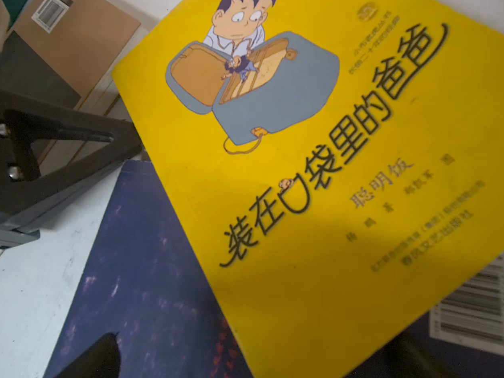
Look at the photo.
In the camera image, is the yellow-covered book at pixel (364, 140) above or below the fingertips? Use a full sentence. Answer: The yellow-covered book at pixel (364, 140) appears above the fingertips in the camera image.
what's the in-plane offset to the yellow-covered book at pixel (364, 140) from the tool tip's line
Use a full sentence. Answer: For the TCP to aim directly at the yellow-covered book, the required in-plane correction is 1.8 inches to the right and 2.3 inches up.
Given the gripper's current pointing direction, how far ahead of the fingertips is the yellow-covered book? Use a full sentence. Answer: Projected onto the approach axis, the distance from the fingertips to the yellow-covered book comes to 1.9 inches.
